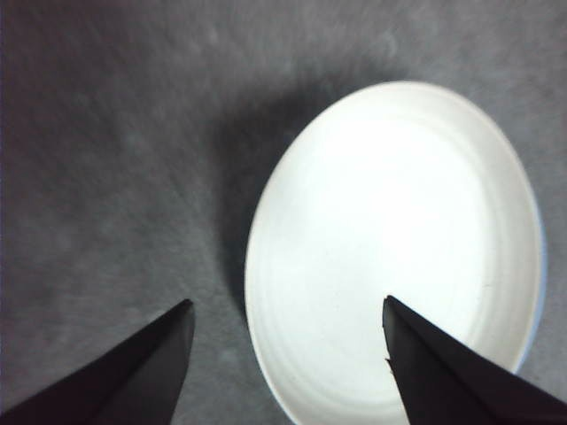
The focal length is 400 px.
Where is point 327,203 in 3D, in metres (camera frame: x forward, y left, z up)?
(0.232, -0.022, 0.006)

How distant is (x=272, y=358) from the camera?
203 millimetres

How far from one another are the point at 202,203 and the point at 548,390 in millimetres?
290

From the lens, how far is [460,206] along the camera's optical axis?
0.27 meters

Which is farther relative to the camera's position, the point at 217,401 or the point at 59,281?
the point at 217,401

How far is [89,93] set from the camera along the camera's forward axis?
198mm

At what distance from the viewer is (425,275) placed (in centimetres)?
26.1

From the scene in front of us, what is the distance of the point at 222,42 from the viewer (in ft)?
0.72

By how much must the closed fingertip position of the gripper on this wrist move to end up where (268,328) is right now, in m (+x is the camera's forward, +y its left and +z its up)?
(0.084, 0.012, -0.030)

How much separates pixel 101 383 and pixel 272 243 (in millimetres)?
141

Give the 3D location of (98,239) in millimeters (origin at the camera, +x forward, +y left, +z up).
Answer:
(198, 94, -13)

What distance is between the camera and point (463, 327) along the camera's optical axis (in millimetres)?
272

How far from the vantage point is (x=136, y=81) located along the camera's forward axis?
8.11 inches

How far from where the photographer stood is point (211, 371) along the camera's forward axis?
0.710 ft

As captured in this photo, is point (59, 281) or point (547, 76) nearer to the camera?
point (59, 281)

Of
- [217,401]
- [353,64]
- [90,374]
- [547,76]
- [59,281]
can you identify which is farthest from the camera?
[547,76]

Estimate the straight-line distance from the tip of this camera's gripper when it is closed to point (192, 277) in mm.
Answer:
105

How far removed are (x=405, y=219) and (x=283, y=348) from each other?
11.1 centimetres

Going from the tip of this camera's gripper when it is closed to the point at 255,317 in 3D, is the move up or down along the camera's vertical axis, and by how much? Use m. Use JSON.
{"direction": "down", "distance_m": 0.022}

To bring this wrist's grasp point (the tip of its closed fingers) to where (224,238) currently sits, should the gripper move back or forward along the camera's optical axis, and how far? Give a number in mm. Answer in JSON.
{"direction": "forward", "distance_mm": 96}

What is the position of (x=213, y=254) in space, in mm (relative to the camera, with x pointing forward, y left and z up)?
(217, 42, -23)

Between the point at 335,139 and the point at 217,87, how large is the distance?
71mm

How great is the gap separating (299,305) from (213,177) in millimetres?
85

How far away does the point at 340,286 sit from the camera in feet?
0.77

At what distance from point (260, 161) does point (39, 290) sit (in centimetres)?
12.5

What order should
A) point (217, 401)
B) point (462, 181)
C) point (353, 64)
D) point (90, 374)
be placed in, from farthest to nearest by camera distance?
point (462, 181) > point (353, 64) > point (217, 401) > point (90, 374)

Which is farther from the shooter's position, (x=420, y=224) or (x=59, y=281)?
(x=420, y=224)
